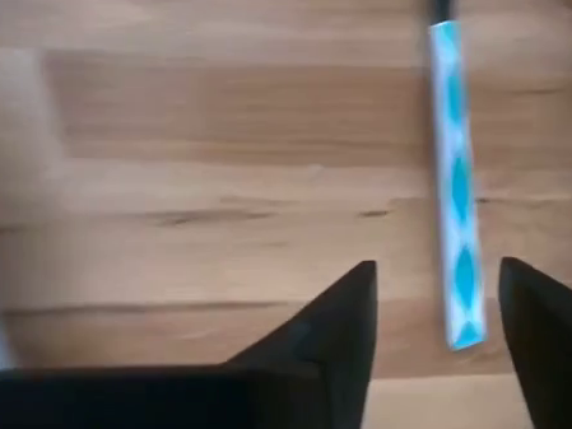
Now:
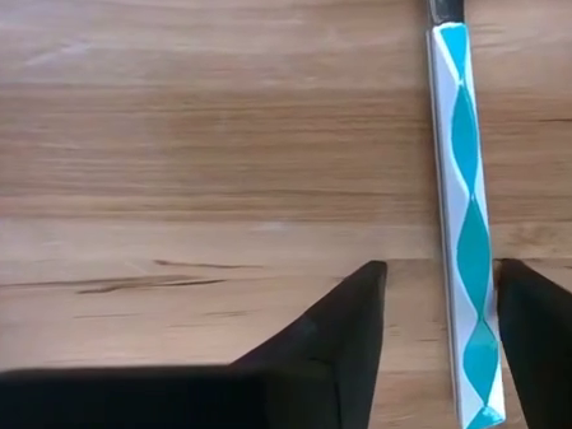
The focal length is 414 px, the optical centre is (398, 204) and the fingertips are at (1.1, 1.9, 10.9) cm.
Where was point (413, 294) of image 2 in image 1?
[412, 227]
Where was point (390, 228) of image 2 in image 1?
[396, 173]
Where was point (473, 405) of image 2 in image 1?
[459, 320]
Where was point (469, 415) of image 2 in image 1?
[456, 329]
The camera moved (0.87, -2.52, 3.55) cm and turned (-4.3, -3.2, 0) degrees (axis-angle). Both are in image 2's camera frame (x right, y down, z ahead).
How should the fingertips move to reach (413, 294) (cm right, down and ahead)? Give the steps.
Same point in image 1: (412, 227)
Lens distortion: small
With the camera's turn undone = (412, 227) rotated by (4.3, 3.2, 0) degrees = (435, 196)
Parallax in y = 196 - 294 = -98 px
Pixels from centre = 196 - 204 = -8 px
Depth = (focal length * move down - pixels from centre * move ahead) / parallax = (414 * (-2.52) - (-8) * 3.55) / (-98) = (-1043.28 - (-28.4)) / (-98) = -1014.88 / (-98) = 10.4 cm
Right of the camera = (x - centre x) * depth / focal length = (413 - 398) * 10.4 / 414 = 0.4 cm
Down from the camera = (y - centre y) * depth / focal length = (294 - 204) * 10.4 / 414 = 2.3 cm
From the fingertips = (right, down, depth) - fingertips = (0.4, 2.3, 10.4) - (1.1, 1.9, 10.9) = (-0.7, 0.4, -0.5) cm
Between the fingers? yes
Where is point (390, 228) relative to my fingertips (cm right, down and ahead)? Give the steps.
Same point in image 1: (396, 173)
Lens distortion: small
With the camera's turn undone = (396, 173) rotated by (4.3, 3.2, 0) degrees = (419, 141)
Parallax in y = 141 - 228 = -87 px
Pixels from centre = 141 - 204 = -63 px
Depth = (focal length * move down - pixels from centre * move ahead) / parallax = (414 * (-2.52) - (-63) * 3.55) / (-87) = (-1043.28 - (-223.65)) / (-87) = -819.63 / (-87) = 9.4 cm
Right of the camera = (x - centre x) * depth / focal length = (390 - 398) * 9.4 / 414 = -0.2 cm
Down from the camera = (y - centre y) * depth / focal length = (228 - 204) * 9.4 / 414 = 0.5 cm
From the fingertips = (right, down, depth) - fingertips = (-0.2, 0.5, 9.4) - (1.1, 1.9, 10.9) = (-1.3, -1.4, -1.5) cm
Between the fingers? maybe
